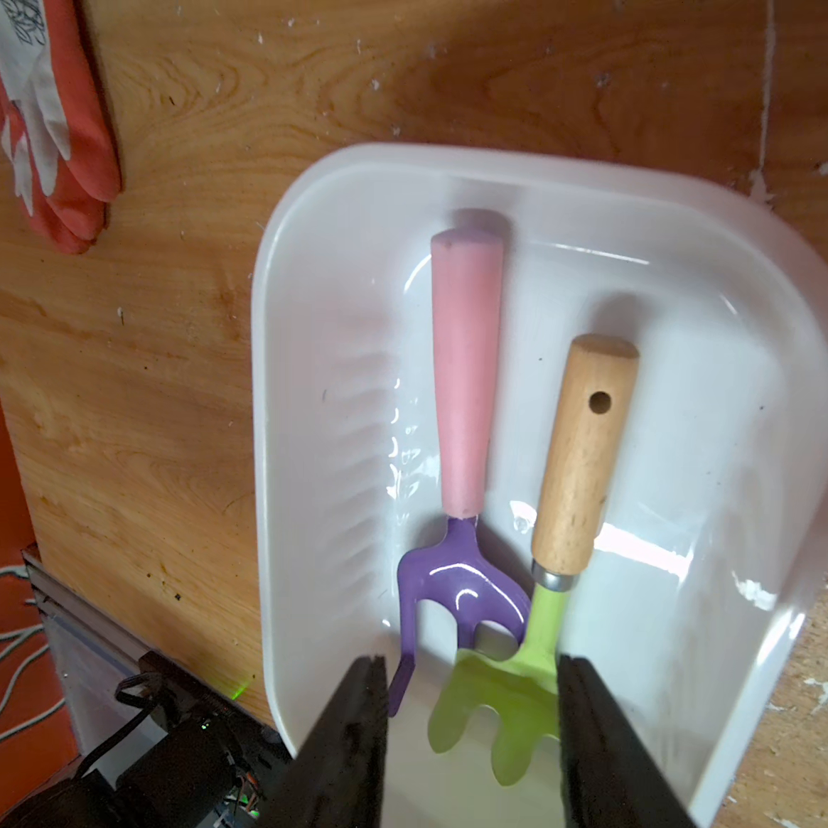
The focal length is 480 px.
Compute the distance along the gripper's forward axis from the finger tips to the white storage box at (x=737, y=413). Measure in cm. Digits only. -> 7.8
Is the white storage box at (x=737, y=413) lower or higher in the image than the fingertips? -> higher
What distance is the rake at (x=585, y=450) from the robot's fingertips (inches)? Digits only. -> 3.3
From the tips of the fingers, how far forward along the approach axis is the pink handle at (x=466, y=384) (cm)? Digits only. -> 10.0
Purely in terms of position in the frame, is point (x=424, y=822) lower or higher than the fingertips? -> lower
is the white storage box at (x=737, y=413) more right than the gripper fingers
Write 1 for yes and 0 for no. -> 1
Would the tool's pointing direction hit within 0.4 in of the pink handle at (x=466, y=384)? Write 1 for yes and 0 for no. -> 0
